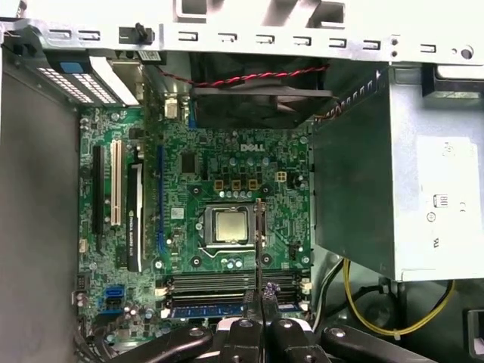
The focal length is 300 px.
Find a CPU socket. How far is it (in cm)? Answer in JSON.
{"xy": [228, 223], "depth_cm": 31.8}
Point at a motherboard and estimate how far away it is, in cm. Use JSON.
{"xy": [180, 198], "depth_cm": 32.0}
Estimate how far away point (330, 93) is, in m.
0.192
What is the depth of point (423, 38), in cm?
18.5
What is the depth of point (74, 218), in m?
0.302
